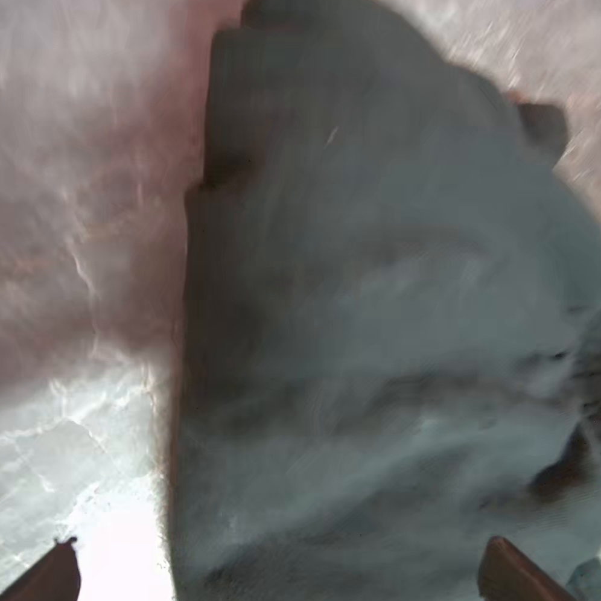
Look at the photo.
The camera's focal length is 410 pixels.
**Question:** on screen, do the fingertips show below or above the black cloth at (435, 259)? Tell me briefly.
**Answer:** In the camera image, the fingertips are below the black cloth at (435, 259).

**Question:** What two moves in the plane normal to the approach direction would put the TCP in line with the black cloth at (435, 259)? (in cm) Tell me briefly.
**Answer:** Roughly 5.5cm right and 4.5cm up.

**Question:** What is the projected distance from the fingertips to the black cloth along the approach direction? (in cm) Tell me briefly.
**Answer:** Around 7.4cm forward.

